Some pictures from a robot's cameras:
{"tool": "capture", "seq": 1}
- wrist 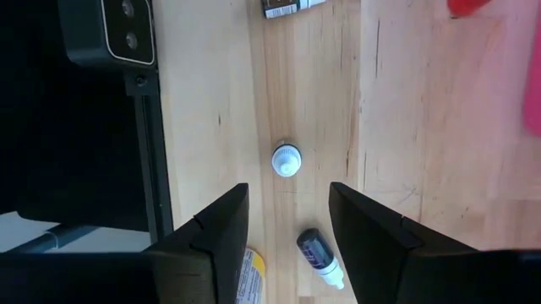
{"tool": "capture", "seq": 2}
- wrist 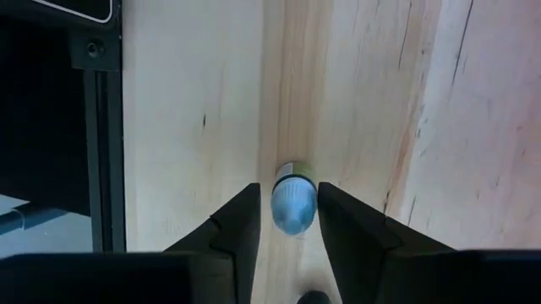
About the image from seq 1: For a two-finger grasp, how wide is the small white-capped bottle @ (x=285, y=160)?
~1.8 centimeters

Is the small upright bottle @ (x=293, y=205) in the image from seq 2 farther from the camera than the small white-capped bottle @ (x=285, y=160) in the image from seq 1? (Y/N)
N

